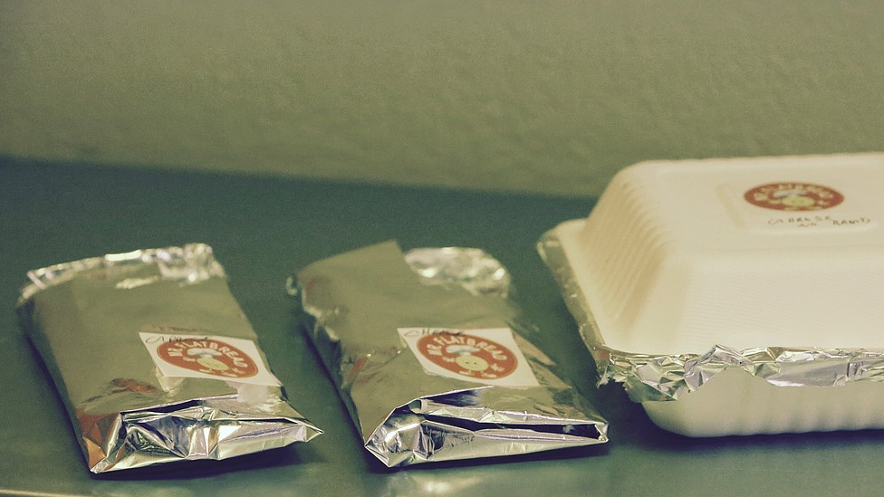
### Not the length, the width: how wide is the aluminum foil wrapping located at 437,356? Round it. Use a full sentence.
A gripper closing on the aluminum foil wrapping located at 437,356 needs an opening of about 4 in.

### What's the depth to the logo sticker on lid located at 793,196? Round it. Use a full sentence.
The range from the camera to the logo sticker on lid located at 793,196 is 36 in.

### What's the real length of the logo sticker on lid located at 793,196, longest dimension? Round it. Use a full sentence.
From one end to the other, the logo sticker on lid located at 793,196 is roughly 2 in.

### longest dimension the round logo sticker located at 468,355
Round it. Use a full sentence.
Lengthwise, the round logo sticker located at 468,355 comes in at around 2 in.

